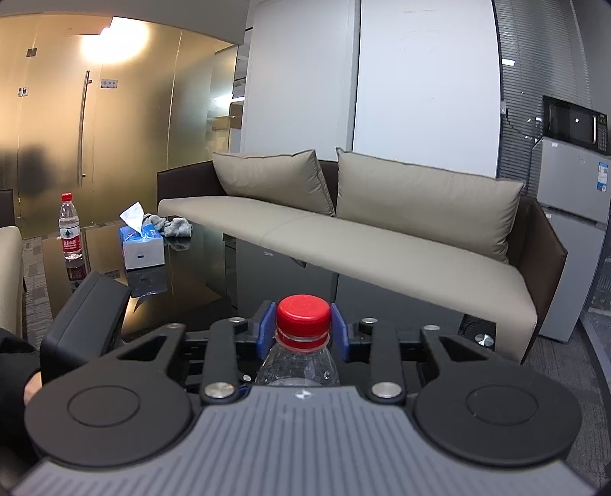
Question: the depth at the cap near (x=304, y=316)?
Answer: It's about 130 mm away.

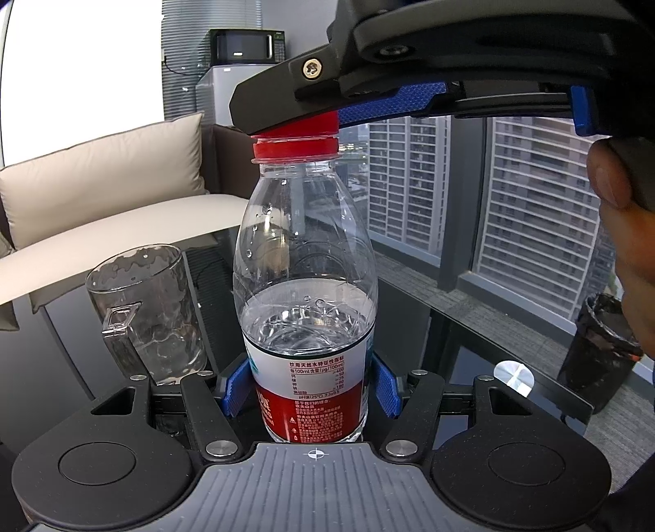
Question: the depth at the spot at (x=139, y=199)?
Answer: It's about 1033 mm away.

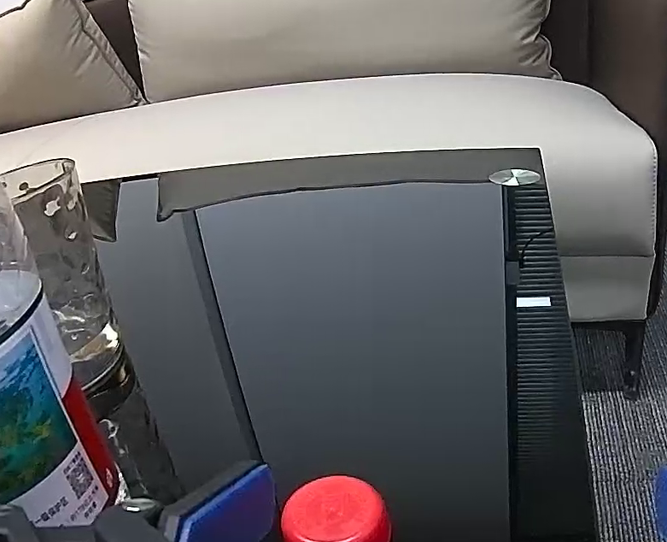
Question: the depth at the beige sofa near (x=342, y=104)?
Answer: It's about 1004 mm away.

